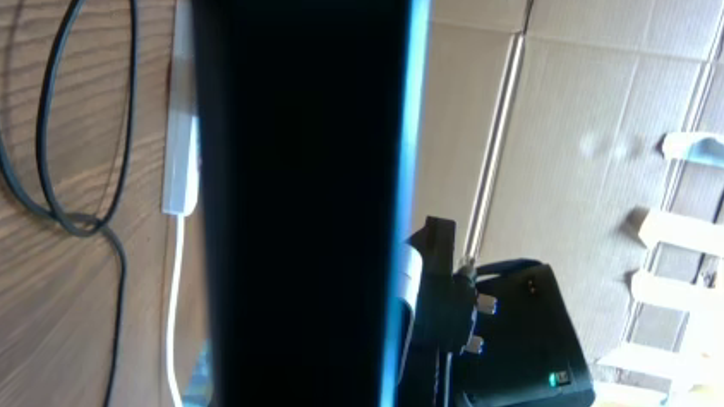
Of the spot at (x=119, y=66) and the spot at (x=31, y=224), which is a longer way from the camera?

The spot at (x=119, y=66)

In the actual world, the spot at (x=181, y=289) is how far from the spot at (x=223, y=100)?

~640 millimeters

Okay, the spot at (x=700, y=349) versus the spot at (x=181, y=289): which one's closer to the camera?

The spot at (x=181, y=289)

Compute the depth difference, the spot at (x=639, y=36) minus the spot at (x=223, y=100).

~853 millimeters

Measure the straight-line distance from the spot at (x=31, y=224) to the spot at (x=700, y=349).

~1139 millimeters

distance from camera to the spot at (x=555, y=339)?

~248 millimeters

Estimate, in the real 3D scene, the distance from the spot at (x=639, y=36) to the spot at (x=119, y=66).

~820 millimeters

